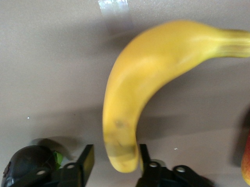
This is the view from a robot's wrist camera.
Would lining up on the dark purple fruit at pixel (29, 164) mean heading right? No
Need the left-right offset of the banana at pixel (156, 66) wrt the fingertips. Right by 3.1 centimetres
Along the line the hand is pointing, how far ahead of the fingertips does the dark purple fruit at pixel (29, 164) lie? 0.5 centimetres
